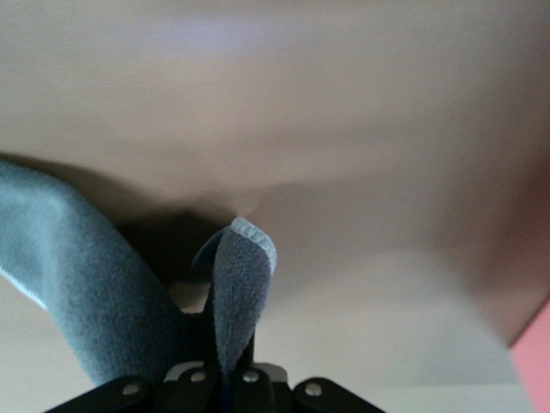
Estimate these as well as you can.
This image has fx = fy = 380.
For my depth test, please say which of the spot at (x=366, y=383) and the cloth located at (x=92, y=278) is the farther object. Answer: The spot at (x=366, y=383)
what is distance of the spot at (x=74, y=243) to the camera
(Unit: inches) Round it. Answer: 6in
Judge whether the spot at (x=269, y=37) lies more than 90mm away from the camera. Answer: Yes
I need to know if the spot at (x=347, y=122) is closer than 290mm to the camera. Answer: Yes
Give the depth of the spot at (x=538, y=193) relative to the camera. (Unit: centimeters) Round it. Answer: 19cm
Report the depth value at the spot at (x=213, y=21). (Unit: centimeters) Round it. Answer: 13cm
